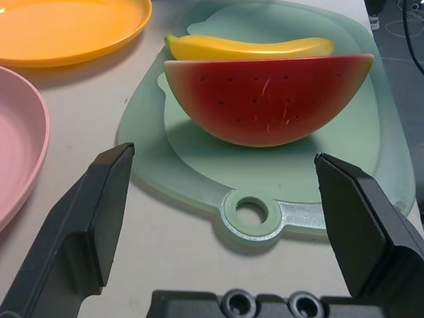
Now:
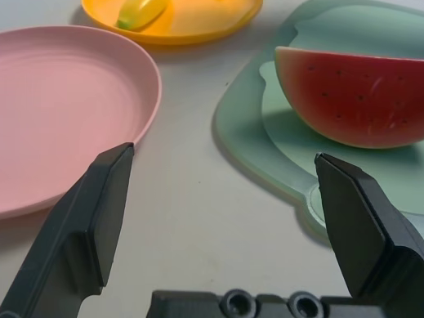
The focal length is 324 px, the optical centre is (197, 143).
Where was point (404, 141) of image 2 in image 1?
[301, 134]
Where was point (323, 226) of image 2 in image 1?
[243, 237]
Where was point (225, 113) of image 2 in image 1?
[127, 133]
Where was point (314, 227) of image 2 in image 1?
[234, 239]
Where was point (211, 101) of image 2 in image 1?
[110, 123]
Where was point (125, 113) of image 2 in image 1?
[12, 153]
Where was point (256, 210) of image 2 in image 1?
[173, 234]
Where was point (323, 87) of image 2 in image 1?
[217, 95]
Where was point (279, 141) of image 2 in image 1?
[185, 154]
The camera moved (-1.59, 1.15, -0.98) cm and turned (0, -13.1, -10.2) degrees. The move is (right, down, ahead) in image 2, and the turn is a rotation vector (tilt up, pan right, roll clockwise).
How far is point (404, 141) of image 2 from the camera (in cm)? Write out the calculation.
Same point in image 1: (301, 134)
Lens distortion: small
Without the rotation = (301, 134) rotated by (0, 13.1, 10.2) degrees = (390, 161)
Shift in y = 161 - 141 = 20 px
Pixels from centre = 161 - 143 = 18 px
Depth = (focal length × move down - pixels from centre × move ahead) / shift = (324 × 1.15 - 18 × (-0.98)) / 20 = (372.6 - (-17.64)) / 20 = 390.24 / 20 = 19.5 cm
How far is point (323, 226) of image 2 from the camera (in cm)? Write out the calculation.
Same point in image 1: (243, 237)
Lens distortion: small
Without the rotation = (243, 237) rotated by (0, 13.1, 10.2) degrees = (303, 256)
Shift in y = 256 - 226 = 30 px
Pixels from centre = 256 - 143 = 113 px
Depth = (focal length × move down - pixels from centre × move ahead) / shift = (324 × 1.15 - 113 × (-0.98)) / 30 = (372.6 - (-110.74)) / 30 = 483.34 / 30 = 16.1 cm
